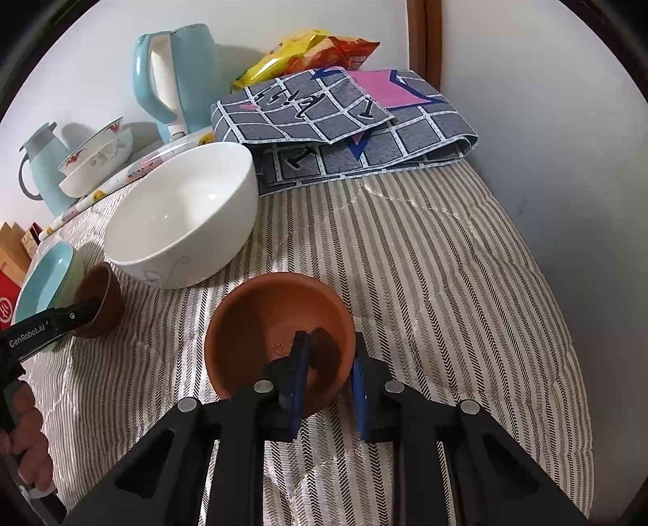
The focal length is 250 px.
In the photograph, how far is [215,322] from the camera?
0.371 ft

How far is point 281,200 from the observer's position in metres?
0.20

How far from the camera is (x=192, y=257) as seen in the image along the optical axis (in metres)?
0.12

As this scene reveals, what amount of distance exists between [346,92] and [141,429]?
1.176 ft

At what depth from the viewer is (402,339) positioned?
13.3 cm

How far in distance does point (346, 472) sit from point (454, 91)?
55.0cm

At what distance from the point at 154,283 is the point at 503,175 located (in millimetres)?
442

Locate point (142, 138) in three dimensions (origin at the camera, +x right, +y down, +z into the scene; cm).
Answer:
(-42.8, -31.6, 38.9)

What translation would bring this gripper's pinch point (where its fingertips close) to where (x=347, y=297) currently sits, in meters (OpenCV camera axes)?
(0.010, -0.023, 0.020)

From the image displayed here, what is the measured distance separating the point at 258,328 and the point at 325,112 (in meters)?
0.23

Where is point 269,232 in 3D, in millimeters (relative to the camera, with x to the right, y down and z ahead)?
(-45, -33, 185)

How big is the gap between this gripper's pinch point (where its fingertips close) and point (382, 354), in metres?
0.03

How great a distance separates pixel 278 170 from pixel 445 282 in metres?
0.17

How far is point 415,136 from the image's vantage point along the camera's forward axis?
20.1 cm

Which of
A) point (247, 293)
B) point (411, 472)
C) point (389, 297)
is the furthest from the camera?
point (389, 297)

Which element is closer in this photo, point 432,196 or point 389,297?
point 389,297

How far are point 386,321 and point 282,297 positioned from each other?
0.06 meters

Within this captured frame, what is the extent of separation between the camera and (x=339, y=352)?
0.339ft

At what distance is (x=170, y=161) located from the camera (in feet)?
0.55

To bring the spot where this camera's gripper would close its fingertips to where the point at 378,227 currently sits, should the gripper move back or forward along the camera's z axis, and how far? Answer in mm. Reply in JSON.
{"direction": "forward", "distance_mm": 48}

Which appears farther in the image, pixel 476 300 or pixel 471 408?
pixel 476 300

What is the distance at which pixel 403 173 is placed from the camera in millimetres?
211

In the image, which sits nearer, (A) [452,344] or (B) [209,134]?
(A) [452,344]

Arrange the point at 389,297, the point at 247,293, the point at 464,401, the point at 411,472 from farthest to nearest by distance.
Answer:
the point at 389,297, the point at 247,293, the point at 464,401, the point at 411,472

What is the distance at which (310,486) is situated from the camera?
0.300 feet

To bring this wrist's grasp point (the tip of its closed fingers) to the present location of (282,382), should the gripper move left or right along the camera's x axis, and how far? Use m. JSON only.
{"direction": "left", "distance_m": 0.017}

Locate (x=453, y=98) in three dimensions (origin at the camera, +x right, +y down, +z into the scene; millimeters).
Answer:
(237, -339, 343)
